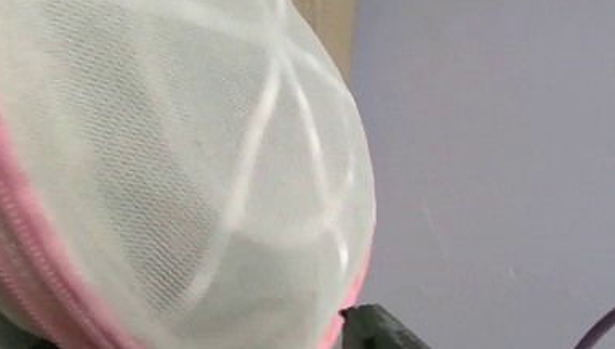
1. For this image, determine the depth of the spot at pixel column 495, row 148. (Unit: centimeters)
65.9cm
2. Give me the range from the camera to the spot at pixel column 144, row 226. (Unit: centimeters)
12.0cm
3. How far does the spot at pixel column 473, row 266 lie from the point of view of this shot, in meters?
0.654m
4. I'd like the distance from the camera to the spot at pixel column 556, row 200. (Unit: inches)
25.1in
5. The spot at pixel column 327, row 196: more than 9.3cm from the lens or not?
yes
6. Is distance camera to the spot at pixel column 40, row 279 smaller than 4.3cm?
no
